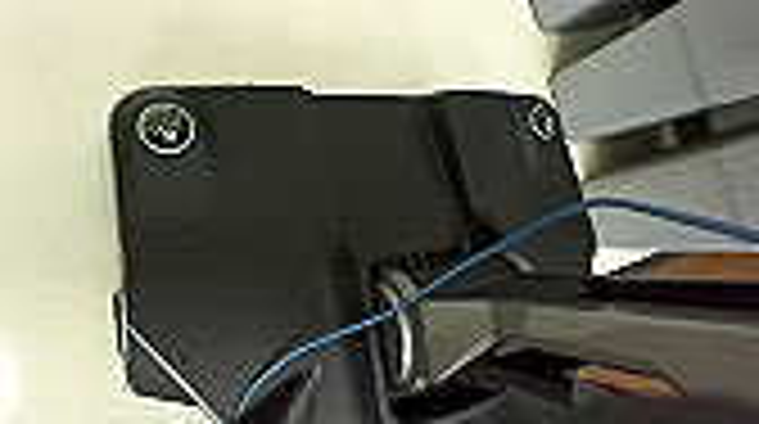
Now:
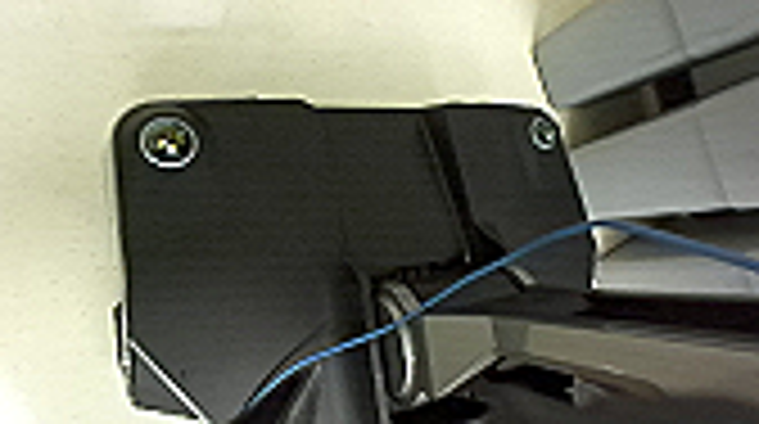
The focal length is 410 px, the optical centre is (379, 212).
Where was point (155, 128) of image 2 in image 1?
[151, 114]
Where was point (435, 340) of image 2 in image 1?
[434, 325]
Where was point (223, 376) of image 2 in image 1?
[222, 363]
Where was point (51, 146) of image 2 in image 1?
[49, 134]
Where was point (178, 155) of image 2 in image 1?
[174, 142]
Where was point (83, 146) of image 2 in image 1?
[81, 134]
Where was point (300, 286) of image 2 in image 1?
[298, 273]
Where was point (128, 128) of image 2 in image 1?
[124, 115]
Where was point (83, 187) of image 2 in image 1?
[82, 175]
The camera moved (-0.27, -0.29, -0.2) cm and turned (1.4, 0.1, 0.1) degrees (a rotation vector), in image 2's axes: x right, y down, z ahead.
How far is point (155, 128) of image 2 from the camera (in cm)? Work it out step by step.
In image 1: (151, 114)
Lens distortion: small
With the camera's turn undone = (151, 114) rotated by (-1.4, -0.1, -0.1) degrees = (151, 125)
Parallax in x = 151 - 155 = -4 px, too small to triangulate
Depth ≈ 42.0 cm
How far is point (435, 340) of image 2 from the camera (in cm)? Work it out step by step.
In image 1: (434, 325)
Lens distortion: small
With the camera's turn undone = (434, 325) rotated by (-1.4, -0.1, -0.1) degrees = (434, 336)
Parallax in y = 336 - 340 = -4 px, too small to triangulate
Depth ≈ 36.2 cm
